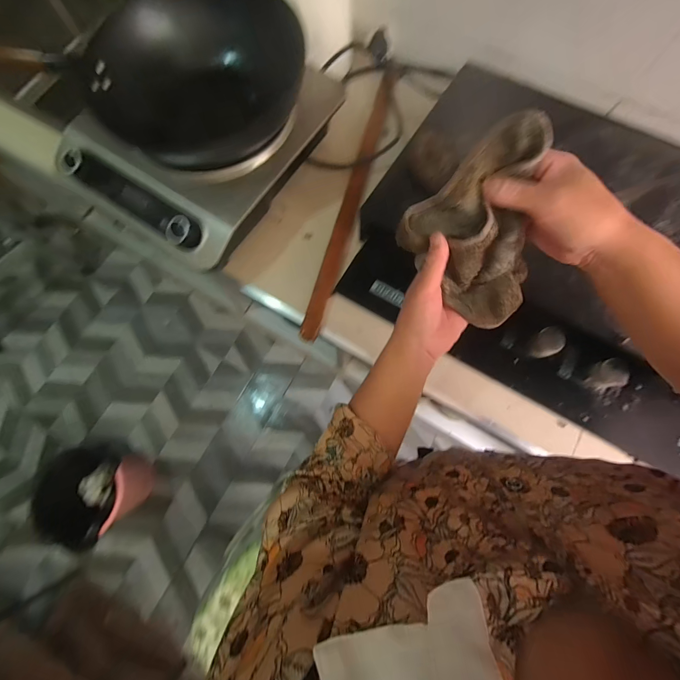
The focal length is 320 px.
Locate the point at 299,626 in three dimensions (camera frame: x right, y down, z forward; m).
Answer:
(-0.021, 0.151, 0.170)

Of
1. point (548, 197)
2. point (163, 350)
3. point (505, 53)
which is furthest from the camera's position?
point (163, 350)

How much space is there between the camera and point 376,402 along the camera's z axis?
32.0 cm

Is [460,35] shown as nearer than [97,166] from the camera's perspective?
No

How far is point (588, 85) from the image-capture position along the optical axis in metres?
0.538

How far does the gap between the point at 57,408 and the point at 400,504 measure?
1.457 meters

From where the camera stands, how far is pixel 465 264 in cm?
29.2

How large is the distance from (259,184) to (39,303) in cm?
134.0

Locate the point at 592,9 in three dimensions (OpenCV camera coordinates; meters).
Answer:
(0.366, -0.481, 0.462)

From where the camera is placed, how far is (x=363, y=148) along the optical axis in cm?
56.7

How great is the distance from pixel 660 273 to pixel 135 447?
1433mm

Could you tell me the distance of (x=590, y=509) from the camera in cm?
23.0

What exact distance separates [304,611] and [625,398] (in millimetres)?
533

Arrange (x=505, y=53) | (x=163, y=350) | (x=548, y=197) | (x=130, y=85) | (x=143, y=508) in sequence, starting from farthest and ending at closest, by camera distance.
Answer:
1. (x=163, y=350)
2. (x=143, y=508)
3. (x=505, y=53)
4. (x=130, y=85)
5. (x=548, y=197)

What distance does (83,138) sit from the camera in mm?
487

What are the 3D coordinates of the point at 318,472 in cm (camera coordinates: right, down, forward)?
(-2.1, 13.0, 31.5)

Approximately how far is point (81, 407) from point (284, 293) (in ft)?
3.904

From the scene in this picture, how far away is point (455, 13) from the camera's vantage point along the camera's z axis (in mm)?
530

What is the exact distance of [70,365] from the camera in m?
1.275

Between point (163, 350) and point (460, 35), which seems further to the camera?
point (163, 350)

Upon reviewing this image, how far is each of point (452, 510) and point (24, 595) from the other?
58.84 inches

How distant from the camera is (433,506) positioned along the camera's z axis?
0.255 m
